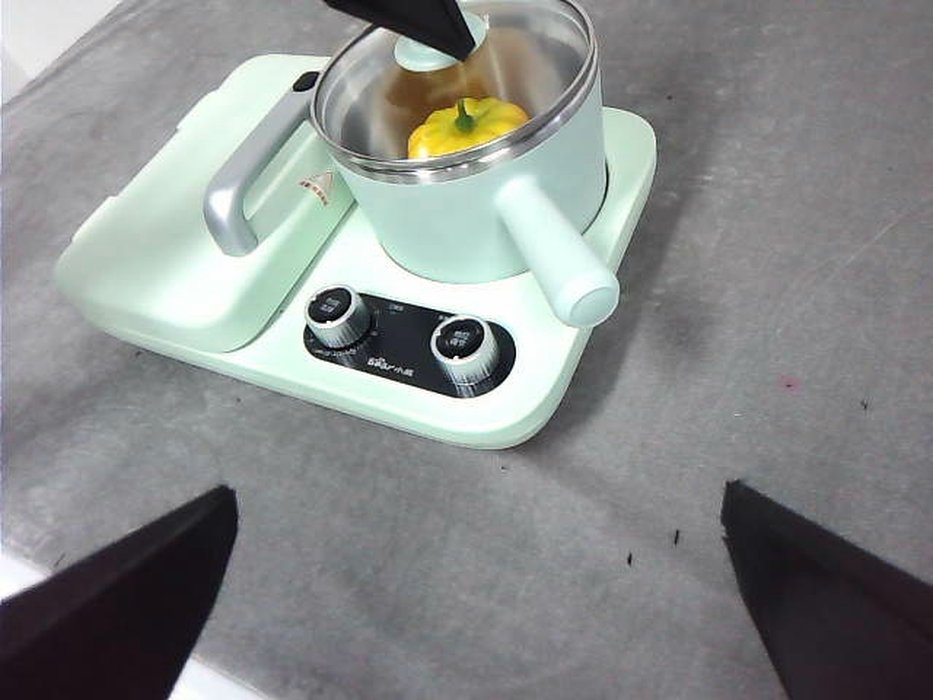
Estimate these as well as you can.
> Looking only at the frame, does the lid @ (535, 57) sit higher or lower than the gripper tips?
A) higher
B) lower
A
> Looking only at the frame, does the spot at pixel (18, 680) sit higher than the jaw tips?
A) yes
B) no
B
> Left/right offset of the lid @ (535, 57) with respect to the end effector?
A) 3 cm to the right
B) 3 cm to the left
A
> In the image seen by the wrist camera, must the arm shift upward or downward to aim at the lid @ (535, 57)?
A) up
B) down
A
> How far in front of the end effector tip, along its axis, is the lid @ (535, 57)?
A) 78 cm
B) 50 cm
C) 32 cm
C
